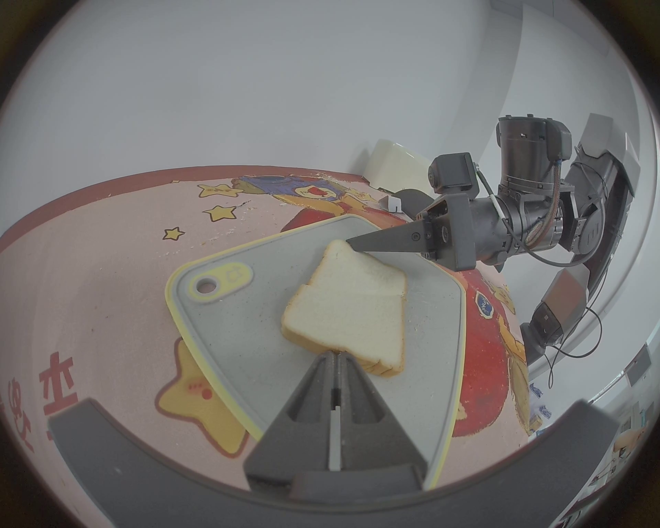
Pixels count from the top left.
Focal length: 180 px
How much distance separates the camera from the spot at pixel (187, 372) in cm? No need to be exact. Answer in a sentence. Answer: The depth of the spot at pixel (187, 372) is 7 cm.
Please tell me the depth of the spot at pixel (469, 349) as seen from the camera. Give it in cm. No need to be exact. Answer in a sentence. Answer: The distance between the lens and the spot at pixel (469, 349) is 13 cm.
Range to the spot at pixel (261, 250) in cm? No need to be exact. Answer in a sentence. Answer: Seen from the camera, the spot at pixel (261, 250) lies at a depth of 15 cm.
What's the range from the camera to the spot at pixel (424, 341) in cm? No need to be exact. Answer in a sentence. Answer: The estimated depth of the spot at pixel (424, 341) from the camera is 12 cm.
